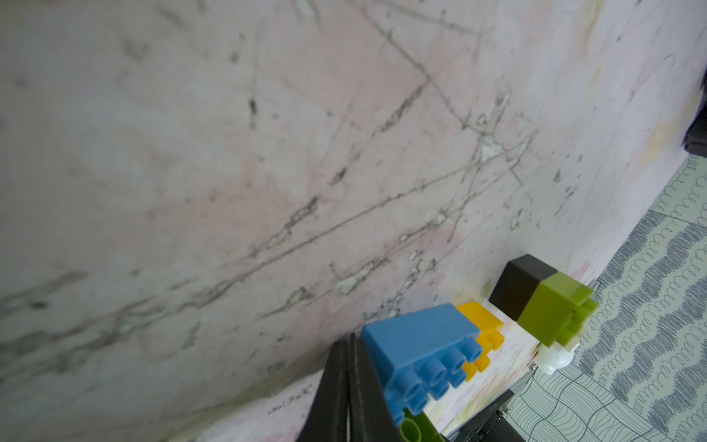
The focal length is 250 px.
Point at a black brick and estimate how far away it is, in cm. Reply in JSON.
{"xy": [520, 287], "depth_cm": 15.4}
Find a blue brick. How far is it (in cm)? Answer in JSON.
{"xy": [421, 344], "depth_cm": 9.7}
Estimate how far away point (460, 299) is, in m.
0.141
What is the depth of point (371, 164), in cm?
6.6
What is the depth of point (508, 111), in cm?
8.9
